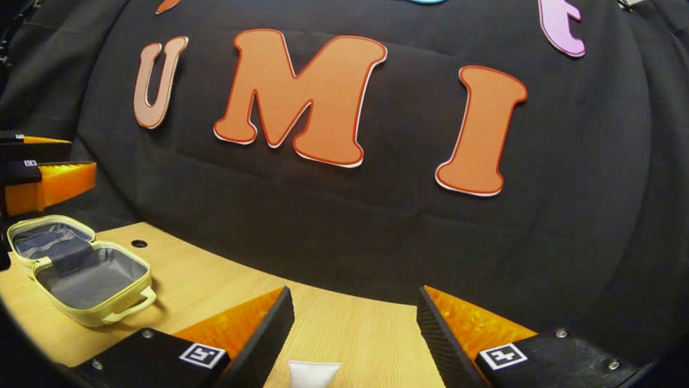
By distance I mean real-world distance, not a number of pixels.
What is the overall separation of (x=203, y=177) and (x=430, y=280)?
0.640 metres

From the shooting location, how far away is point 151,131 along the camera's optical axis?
60.6cm

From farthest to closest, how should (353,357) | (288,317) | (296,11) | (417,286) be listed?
(417,286) → (296,11) → (353,357) → (288,317)

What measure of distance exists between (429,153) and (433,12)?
0.371 m

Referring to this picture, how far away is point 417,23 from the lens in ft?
1.471

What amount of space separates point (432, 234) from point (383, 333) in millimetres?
280

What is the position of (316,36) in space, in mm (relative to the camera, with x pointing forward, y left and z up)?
(481, 63, 384)

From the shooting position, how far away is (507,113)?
0.469 meters

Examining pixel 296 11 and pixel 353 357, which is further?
pixel 296 11

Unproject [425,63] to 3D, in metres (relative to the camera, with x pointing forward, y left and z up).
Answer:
(0.470, -0.167, 0.304)

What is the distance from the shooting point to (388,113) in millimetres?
505

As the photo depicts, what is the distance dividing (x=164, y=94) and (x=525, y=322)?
1.290m

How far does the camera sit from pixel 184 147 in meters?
0.597

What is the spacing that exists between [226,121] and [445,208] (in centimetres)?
54.3

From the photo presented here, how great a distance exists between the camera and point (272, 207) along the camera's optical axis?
604 millimetres

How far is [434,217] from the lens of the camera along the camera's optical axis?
21.71 inches

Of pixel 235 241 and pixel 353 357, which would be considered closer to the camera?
pixel 353 357

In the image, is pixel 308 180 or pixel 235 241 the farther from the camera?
pixel 235 241

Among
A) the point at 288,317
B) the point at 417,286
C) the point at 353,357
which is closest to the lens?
the point at 288,317

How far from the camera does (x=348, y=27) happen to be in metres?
0.470

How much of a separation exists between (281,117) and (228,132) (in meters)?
0.144

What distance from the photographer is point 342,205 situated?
0.575 meters

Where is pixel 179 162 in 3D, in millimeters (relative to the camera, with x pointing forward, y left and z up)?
(614, 448, 89)
